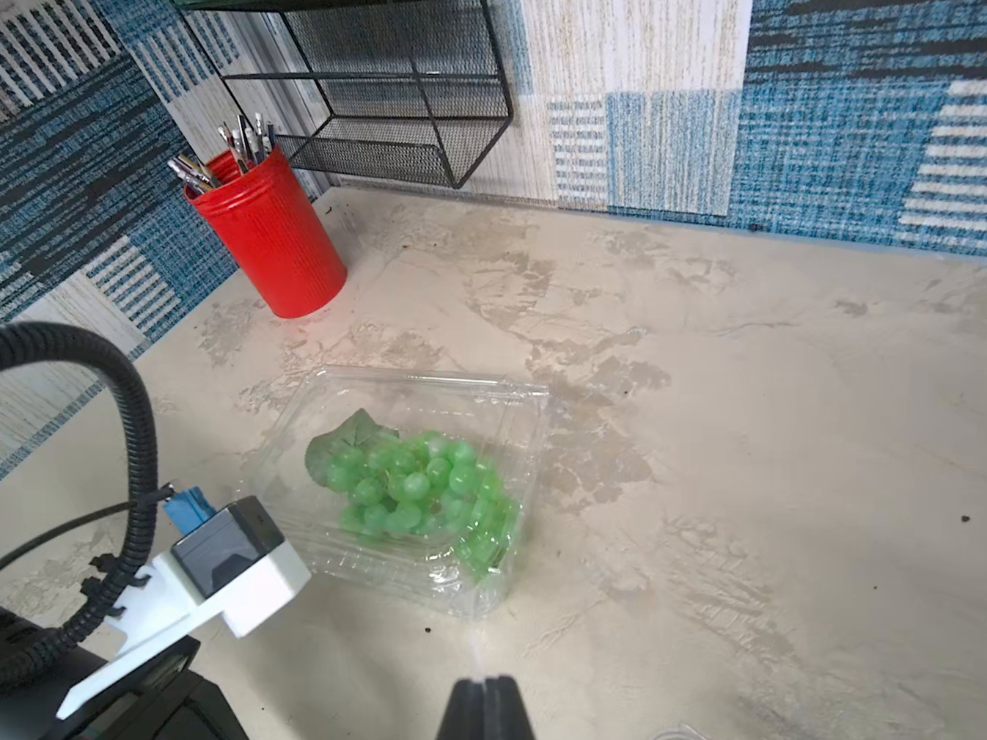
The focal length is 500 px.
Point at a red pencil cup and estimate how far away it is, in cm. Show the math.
Pixel: (274, 232)
Edges: (234, 257), (309, 202)
Size in pixels = sqrt((309 - 234)**2 + (257 - 202)**2) = 93 px
Physical size ~ 10.1 cm
Distance from the camera = focal length * physical size / size in pixels = 500 * 10.1 / 93 = 54.3 cm
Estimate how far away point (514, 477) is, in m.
0.39
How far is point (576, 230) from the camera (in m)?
0.56
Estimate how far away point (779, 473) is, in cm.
33.7
